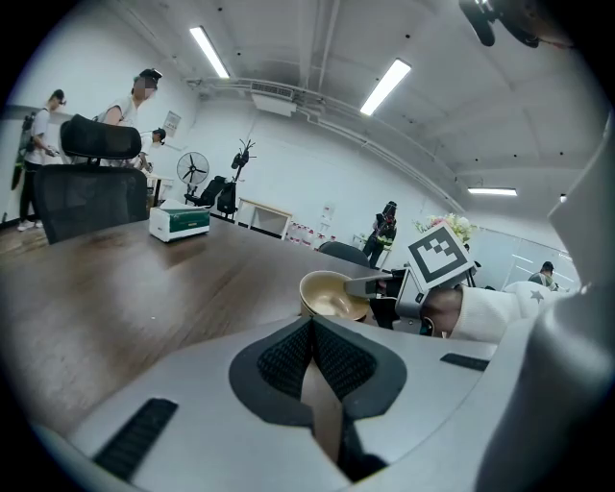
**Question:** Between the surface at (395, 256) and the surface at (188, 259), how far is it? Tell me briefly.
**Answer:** Roughly 4.31m.

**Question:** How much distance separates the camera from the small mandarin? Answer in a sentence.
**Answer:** I can't answer that: there isn't a small mandarin in the photo.

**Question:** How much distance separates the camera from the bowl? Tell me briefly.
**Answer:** Depth: 0.26m.

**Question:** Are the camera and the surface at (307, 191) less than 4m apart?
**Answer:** Yes.

